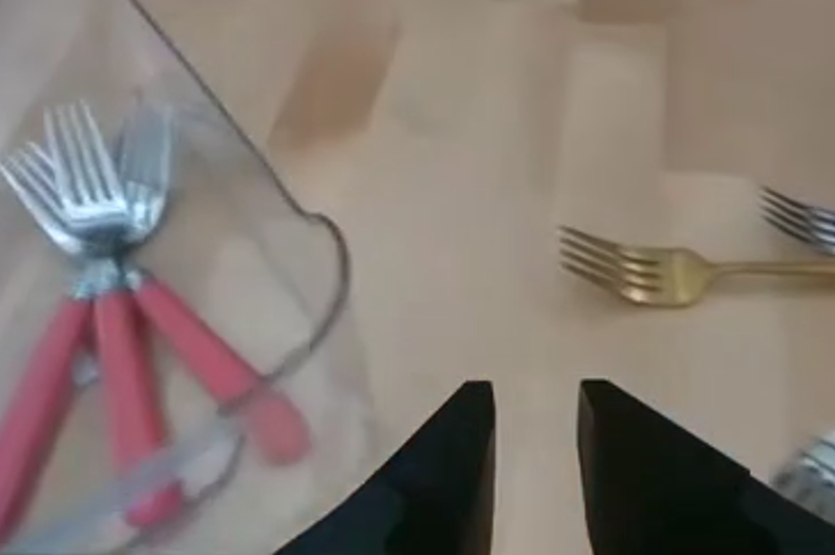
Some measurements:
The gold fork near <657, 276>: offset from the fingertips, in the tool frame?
6.6 cm to the right; 4.4 cm down; 18.1 cm forward

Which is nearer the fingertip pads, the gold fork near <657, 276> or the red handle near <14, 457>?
The gold fork

